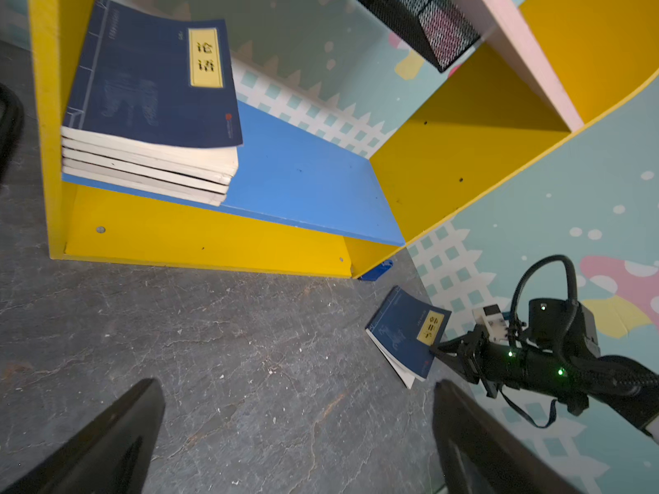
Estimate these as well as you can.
> To move the top navy book @ x=154, y=88 closer to the middle of the picture, which way would it have to go, left or right?
right
> If a grasp were aimed at the exact centre of this view, on which side of the yellow label @ x=203, y=38 would the gripper close, left or right?
right
> Which side should I shove the top navy book @ x=154, y=88 from, right or left, so it slides out of the frame across the closer side edge?
right
